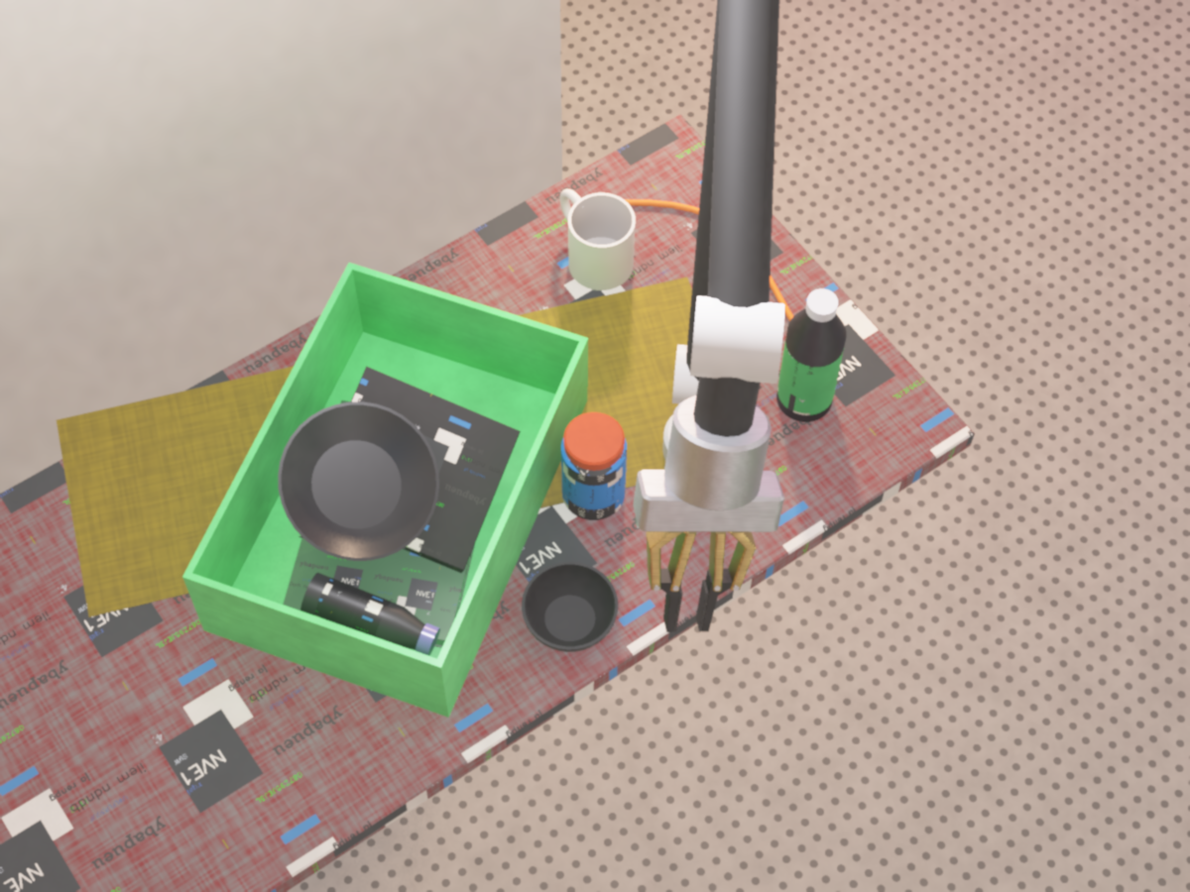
The estimated depth of the mug located at (599, 239) from the camera is two hundred nineteen centimetres.
From the viewpoint of this photo, pixel (909, 72) is three hundred forty-one centimetres away.
The distance from the camera to the bottle located at (811, 359) is one hundred ninety-seven centimetres.
